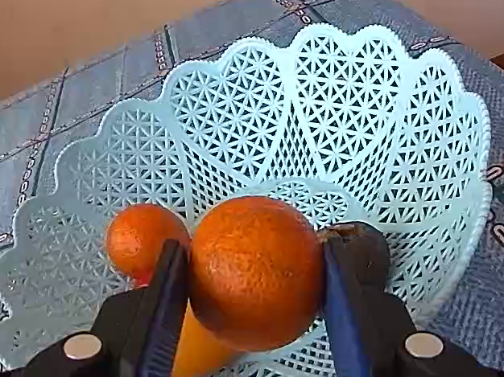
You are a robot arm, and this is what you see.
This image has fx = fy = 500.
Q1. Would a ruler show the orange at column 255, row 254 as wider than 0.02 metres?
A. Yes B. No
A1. A. Yes

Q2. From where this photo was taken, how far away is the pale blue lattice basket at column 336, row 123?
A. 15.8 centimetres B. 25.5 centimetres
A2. B. 25.5 centimetres

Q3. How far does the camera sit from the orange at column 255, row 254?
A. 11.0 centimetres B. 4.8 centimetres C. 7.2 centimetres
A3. A. 11.0 centimetres

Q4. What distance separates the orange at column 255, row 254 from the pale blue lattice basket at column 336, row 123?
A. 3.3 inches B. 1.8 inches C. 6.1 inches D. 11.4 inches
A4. C. 6.1 inches

